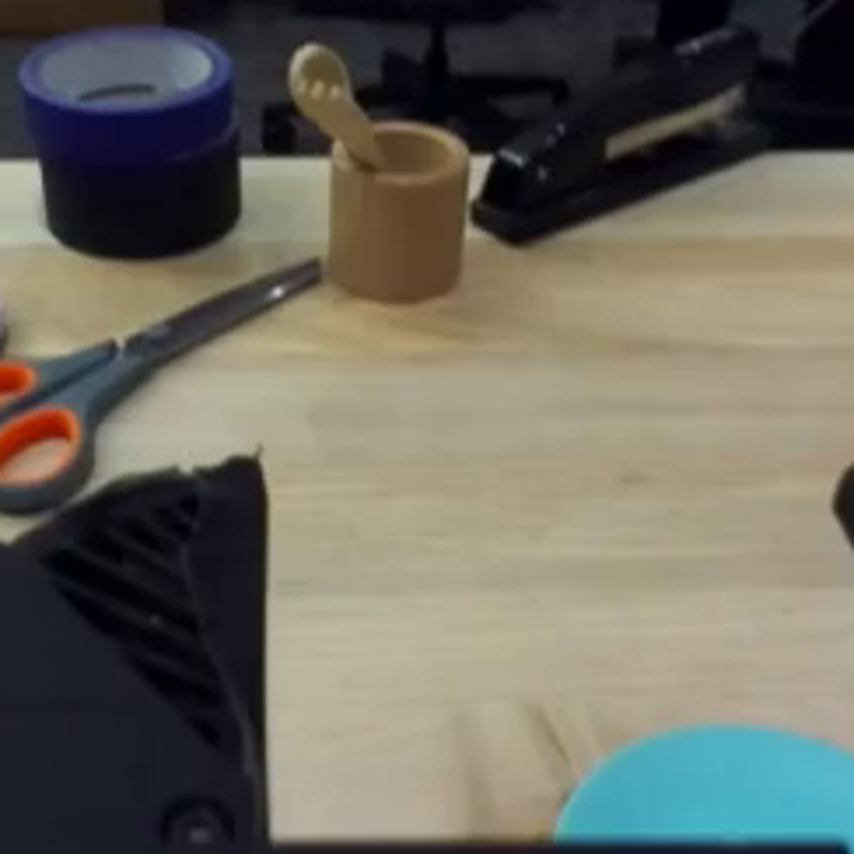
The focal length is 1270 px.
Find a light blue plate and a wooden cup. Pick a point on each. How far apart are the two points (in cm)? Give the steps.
Light blue plate: at (708, 782), depth ≈ 34.3 cm
Wooden cup: at (397, 204), depth ≈ 52.1 cm
Gap across the image ≈ 19.4 cm
Depth gap = 52.1 − 34.3 = 17.8 cm
Total distance = √(gap across the image² + depth gap²) = √(19.4² + 17.8²) = 26.3 cm
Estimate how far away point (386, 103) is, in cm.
258.9
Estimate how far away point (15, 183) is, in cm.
64.1
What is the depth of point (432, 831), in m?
0.339
